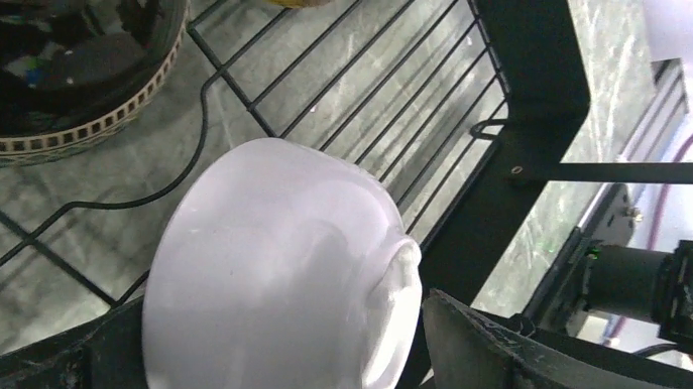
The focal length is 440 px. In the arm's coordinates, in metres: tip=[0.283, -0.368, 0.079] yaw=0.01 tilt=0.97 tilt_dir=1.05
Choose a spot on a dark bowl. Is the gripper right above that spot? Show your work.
Dark bowl: at (23, 81)
Spot straight below the gripper: (299, 295)
Gap right in the picture ≈ -0.076 m
Gap up in the picture ≈ 0.059 m
Picture right, in the arm's axes = (cos(yaw), sin(yaw)) = (cos(0.01), sin(0.01)) = (1.000, 0.010)
Picture up, in the arm's axes = (-sin(yaw), cos(yaw)) = (-0.010, 1.000)
Move = gap right × picture right + gap up × picture up = -0.076 × (1.000, 0.010) + 0.059 × (-0.010, 1.000) = (-0.077, 0.058) m
Target = tip + move = (0.283, -0.368) + (-0.077, 0.058) = (0.206, -0.310) m
Length of the move = √((-0.077)² + 0.058²) = 0.096 m
Lined up (within 0.02 m)? 0.096 ≥ 0.02, so no
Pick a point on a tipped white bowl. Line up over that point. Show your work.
Tipped white bowl: at (279, 252)
Spot straight below the gripper: (299, 295)
Gap right in the picture ≈ -0.029 m
Gap up in the picture ≈ 0.020 m
Picture right, in the arm's axes = (cos(yaw), sin(yaw)) = (cos(0.01), sin(0.01)) = (1.000, 0.010)
Picture up, in the arm's axes = (-sin(yaw), cos(yaw)) = (-0.010, 1.000)
Move = gap right × picture right + gap up × picture up = -0.029 × (1.000, 0.010) + 0.020 × (-0.010, 1.000) = (-0.029, 0.020) m
Target = tip + move = (0.283, -0.368) + (-0.029, 0.020) = (0.254, -0.348) m
Length of the move = √((-0.029)² + 0.020²) = 0.035 m
Lined up to begin with (within 0.02 m)? 0.035 ≥ 0.02, so no
